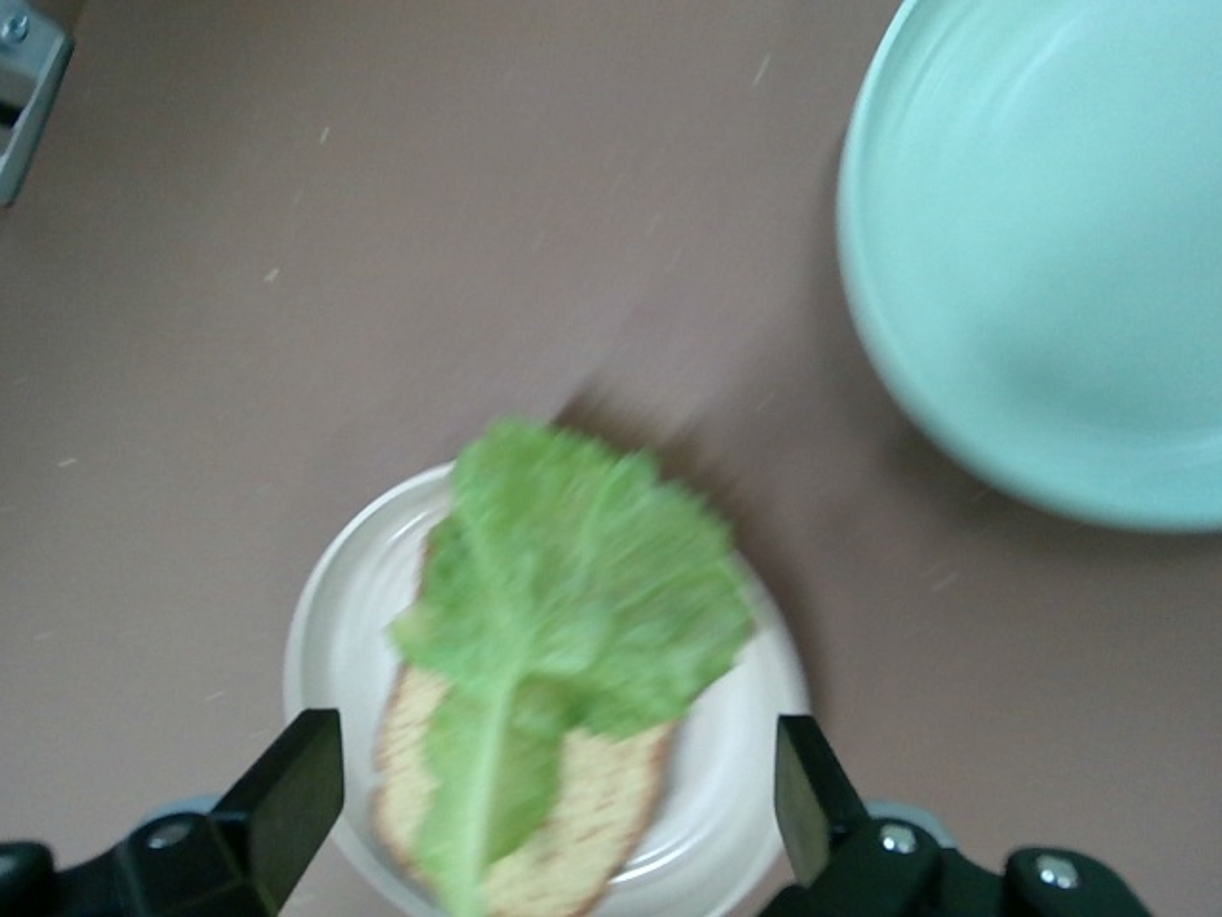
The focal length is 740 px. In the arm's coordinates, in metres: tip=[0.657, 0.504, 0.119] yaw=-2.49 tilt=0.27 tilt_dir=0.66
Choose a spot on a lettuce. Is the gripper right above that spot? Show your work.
Lettuce: pixel (575, 608)
Going straight down, the gripper lands at: (648, 612)
Error right in the image ≈ -0.023 m
Error up in the image ≈ 0.001 m
Image right, in the arm's axes = (cos(yaw), sin(yaw)) = (cos(-2.49), sin(-2.49)) = (-0.795, -0.606)
Image up, in the arm's axes = (-sin(yaw), cos(yaw)) = (0.606, -0.795)
Move = error right * image right + error up * image up = -0.023 * (-0.795, -0.606) + 0.001 * (0.606, -0.795) = (0.019, 0.013) m
Target = tip + move = (0.657, 0.504) + (0.019, 0.013) = (0.676, 0.517) m
Length of the move = sqrt(0.019^2 + 0.013^2) = 0.023 m
Lined up (within 0.02 m)? 0.023 >= 0.02, so no
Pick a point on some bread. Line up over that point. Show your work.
Bread: pixel (575, 841)
Going straight down, the gripper lands at: (648, 612)
Error right in the image ≈ -0.032 m
Error up in the image ≈ -0.096 m
Image right, in the arm's axes = (cos(yaw), sin(yaw)) = (cos(-2.49), sin(-2.49)) = (-0.795, -0.606)
Image up, in the arm's axes = (-sin(yaw), cos(yaw)) = (0.606, -0.795)
Move = error right * image right + error up * image up = -0.032 * (-0.795, -0.606) + (-0.096) * (0.606, -0.795) = (-0.033, 0.096) m
Target = tip + move = (0.657, 0.504) + (-0.033, 0.096) = (0.624, 0.600) m
Length of the move = sqrt((-0.033)^2 + 0.096^2) = 0.102 m
Lined up before moving (within 0.02 m)? 0.102 >= 0.02, so no
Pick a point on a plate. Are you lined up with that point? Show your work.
Plate: pixel (749, 755)
Going straight down, the gripper lands at: (648, 612)
Error right in the image ≈ 0.031 m
Error up in the image ≈ -0.061 m
Image right, in the arm's axes = (cos(yaw), sin(yaw)) = (cos(-2.49), sin(-2.49)) = (-0.795, -0.606)
Image up, in the arm's axes = (-sin(yaw), cos(yaw)) = (0.606, -0.795)
Move = error right * image right + error up * image up = 0.031 * (-0.795, -0.606) + (-0.061) * (0.606, -0.795) = (-0.062, 0.030) m
Target = tip + move = (0.657, 0.504) + (-0.062, 0.030) = (0.595, 0.534) m
Length of the move = sqrt((-0.062)^2 + 0.030^2) = 0.069 m
Lined up (within 0.02 m)? 0.069 >= 0.02, so no
